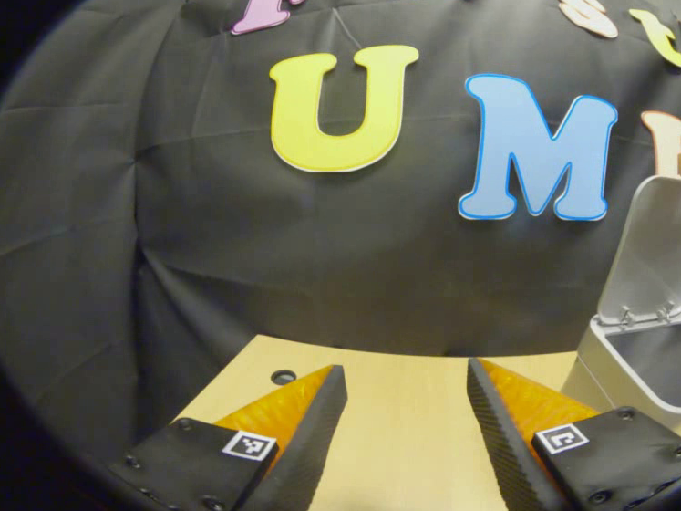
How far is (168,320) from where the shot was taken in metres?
0.884

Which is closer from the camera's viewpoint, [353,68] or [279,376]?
[353,68]

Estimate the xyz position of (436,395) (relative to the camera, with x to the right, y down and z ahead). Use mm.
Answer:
(188, 347, 538)

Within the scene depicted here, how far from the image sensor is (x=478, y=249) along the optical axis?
55.6cm

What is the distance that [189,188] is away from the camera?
71.4 centimetres

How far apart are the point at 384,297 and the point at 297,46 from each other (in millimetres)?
721

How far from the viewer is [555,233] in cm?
49.5

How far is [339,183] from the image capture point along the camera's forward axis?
1.966ft

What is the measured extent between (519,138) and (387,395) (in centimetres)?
67.6

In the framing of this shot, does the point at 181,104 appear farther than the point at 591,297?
Yes

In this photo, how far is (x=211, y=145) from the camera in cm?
66.3

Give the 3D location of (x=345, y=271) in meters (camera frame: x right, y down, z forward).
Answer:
(0.011, 0.040, 0.649)

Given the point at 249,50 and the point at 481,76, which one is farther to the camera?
the point at 249,50

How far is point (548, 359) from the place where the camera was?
1.917 feet

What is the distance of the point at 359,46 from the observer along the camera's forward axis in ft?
1.669

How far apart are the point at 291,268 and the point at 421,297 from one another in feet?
1.015

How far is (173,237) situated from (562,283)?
1.042m

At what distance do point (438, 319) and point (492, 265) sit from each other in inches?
7.37

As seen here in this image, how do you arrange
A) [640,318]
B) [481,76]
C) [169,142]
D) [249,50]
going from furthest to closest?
[169,142], [249,50], [481,76], [640,318]

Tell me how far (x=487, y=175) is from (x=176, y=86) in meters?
0.935

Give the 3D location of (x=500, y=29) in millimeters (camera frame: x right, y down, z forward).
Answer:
(329, -593, 398)

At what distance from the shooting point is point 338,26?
1.656 feet

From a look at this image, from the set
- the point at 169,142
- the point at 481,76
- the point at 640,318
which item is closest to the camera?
the point at 640,318
